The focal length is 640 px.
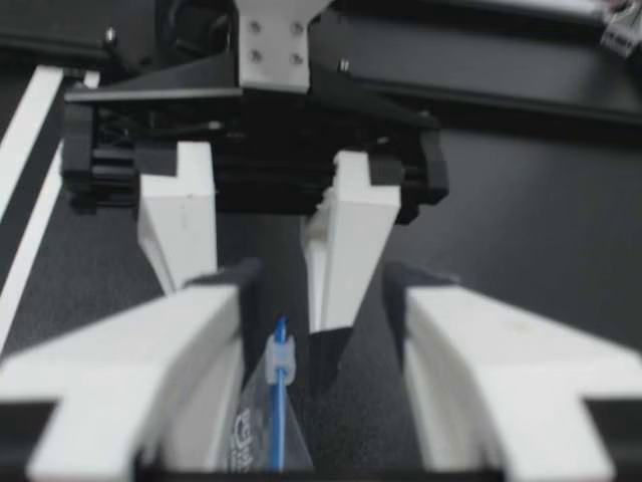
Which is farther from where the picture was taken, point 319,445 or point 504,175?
point 504,175

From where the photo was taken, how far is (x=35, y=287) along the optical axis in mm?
367

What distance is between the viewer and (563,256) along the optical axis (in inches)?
17.80

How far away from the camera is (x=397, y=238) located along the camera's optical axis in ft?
1.425

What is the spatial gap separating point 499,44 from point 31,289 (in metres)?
0.461

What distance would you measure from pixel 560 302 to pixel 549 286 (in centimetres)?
1.3

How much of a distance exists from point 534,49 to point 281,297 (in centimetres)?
38.1

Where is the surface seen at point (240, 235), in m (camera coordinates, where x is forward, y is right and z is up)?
(0.416, -0.050, 0.010)

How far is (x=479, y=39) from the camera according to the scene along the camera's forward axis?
23.61 inches

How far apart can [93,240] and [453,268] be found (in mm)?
232

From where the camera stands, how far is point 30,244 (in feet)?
1.261

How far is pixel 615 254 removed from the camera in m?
0.462

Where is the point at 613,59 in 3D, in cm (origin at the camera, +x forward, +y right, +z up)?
(61.9, 28.7, 18.5)

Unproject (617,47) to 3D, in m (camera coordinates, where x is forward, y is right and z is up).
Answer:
(0.633, 0.297, 0.201)

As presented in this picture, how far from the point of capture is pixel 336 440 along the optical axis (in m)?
0.342

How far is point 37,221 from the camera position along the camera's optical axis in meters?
0.395

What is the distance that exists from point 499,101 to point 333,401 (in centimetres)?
31.8

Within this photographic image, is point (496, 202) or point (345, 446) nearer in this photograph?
point (345, 446)

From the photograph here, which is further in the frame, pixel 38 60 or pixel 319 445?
pixel 38 60

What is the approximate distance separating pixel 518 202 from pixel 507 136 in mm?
74

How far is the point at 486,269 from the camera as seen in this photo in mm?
432
